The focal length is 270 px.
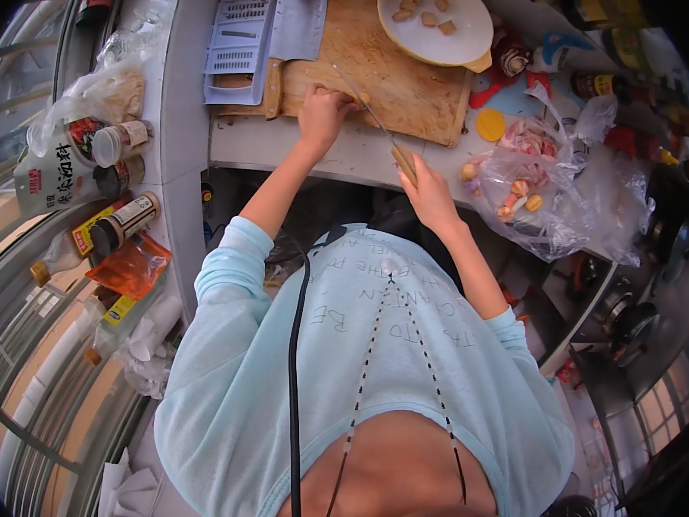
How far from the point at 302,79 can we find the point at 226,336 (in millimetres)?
420

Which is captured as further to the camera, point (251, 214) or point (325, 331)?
point (251, 214)

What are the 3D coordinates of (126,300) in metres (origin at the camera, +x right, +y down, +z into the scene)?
(-0.384, 0.072, 0.345)

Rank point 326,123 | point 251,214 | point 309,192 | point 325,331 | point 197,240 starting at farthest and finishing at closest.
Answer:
point 309,192, point 197,240, point 326,123, point 251,214, point 325,331

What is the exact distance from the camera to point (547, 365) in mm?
783

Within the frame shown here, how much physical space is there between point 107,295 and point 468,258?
1.969ft

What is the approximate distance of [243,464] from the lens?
0.12m

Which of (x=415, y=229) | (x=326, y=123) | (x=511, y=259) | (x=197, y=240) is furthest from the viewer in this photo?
(x=511, y=259)

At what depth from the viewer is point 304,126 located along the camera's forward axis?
1.191ft

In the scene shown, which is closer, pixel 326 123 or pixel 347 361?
pixel 347 361

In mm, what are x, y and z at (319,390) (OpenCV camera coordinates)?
(-18, 99, 179)

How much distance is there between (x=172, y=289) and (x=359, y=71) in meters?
0.55

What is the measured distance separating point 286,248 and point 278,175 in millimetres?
681

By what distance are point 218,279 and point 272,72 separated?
35.6cm

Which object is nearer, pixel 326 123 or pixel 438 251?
pixel 326 123

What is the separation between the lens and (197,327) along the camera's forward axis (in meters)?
0.21

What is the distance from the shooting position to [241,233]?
0.30 metres

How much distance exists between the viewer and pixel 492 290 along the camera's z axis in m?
0.34

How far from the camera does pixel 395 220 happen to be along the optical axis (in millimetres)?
444

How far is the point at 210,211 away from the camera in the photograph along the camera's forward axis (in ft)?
2.54

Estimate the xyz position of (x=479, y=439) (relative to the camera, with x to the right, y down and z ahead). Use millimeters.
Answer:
(108, 139, 151)

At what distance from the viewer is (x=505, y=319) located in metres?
0.32

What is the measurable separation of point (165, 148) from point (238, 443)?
1.404ft
